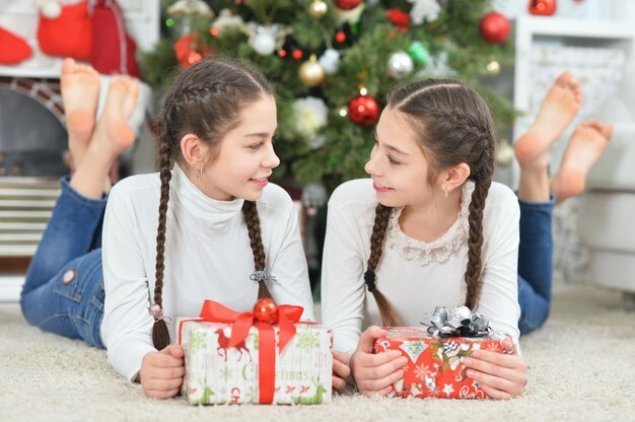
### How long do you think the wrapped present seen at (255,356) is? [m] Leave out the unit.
0.20

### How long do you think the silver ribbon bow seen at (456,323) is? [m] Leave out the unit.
0.10

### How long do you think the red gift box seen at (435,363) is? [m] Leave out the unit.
0.18

